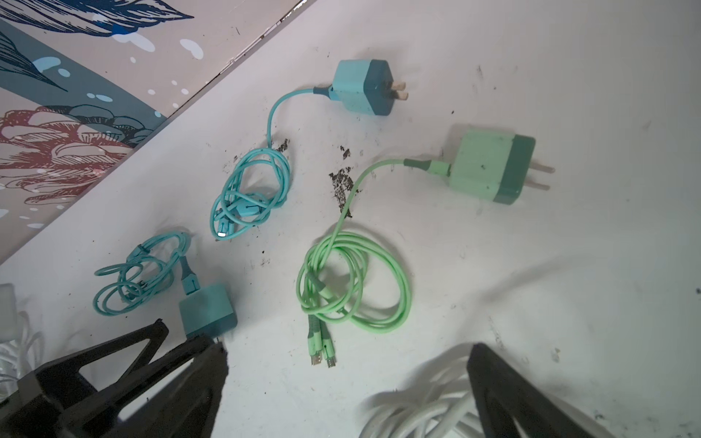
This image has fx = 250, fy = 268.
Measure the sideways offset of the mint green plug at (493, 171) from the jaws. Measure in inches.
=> Right 3.8 inches
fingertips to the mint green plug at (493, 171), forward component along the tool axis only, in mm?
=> 99 millimetres
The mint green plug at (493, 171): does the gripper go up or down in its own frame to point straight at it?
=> Up
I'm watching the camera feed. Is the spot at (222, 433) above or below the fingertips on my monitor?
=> Below
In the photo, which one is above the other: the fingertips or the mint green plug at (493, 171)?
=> The mint green plug at (493, 171)
